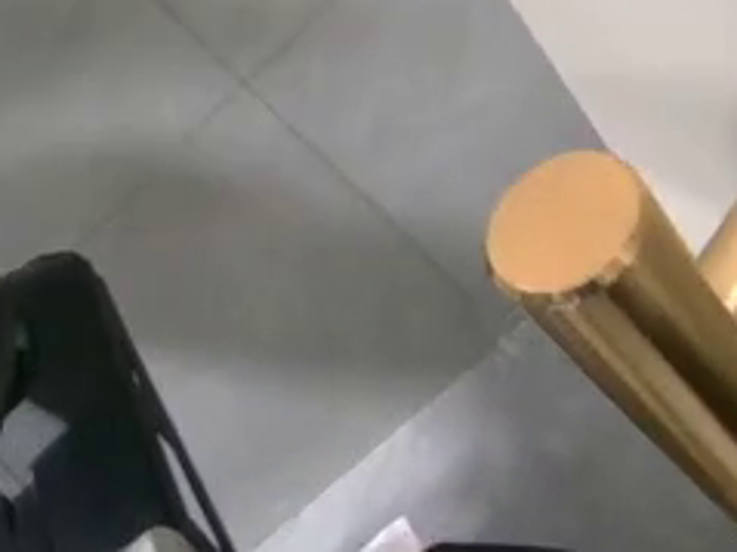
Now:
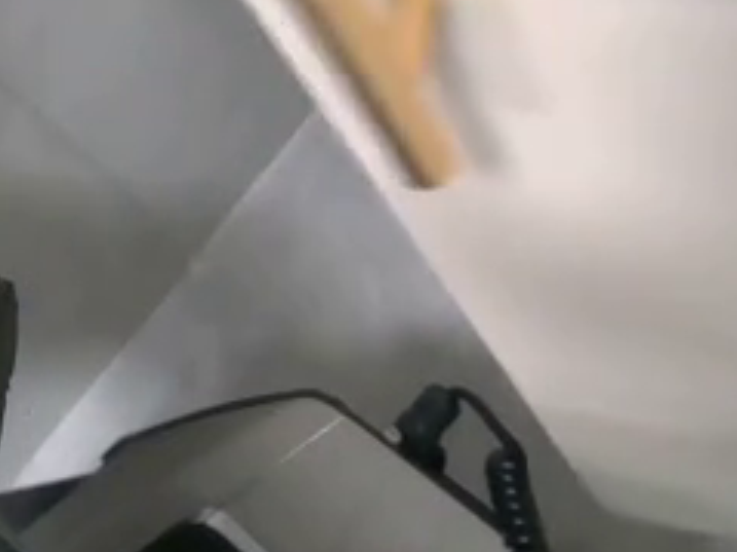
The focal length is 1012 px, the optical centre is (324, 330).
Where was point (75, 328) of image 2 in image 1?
[419, 365]
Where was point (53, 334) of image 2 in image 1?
[396, 368]
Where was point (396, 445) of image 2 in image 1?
out of view
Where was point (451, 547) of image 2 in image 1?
out of view
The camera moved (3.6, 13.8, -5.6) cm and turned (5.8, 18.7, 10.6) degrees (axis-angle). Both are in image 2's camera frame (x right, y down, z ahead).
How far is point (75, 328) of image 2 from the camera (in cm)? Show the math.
Match in image 1: (419, 365)
Lens distortion: small
Without the rotation = (419, 365) rotated by (-5.8, -18.7, -10.6) degrees = (100, 483)
Shift in y = 483 - 328 = 155 px
Pixels from centre = 483 - 330 = 153 px
Depth = (focal length × move down - pixels from centre × move ahead) / shift = (1012 × 13.8 - 153 × (-5.6)) / 155 = (13965.6 - (-856.8)) / 155 = 14822.4 / 155 = 95.6 cm
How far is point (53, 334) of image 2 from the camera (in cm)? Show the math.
Match in image 1: (396, 368)
Lens distortion: small
Without the rotation = (396, 368) rotated by (-5.8, -18.7, -10.6) degrees = (77, 491)
Shift in y = 491 - 334 = 157 px
Pixels from centre = 491 - 330 = 161 px
Depth = (focal length × move down - pixels from centre × move ahead) / shift = (1012 × 13.8 - 161 × (-5.6)) / 157 = (13965.6 - (-901.6)) / 157 = 14867.2 / 157 = 94.7 cm
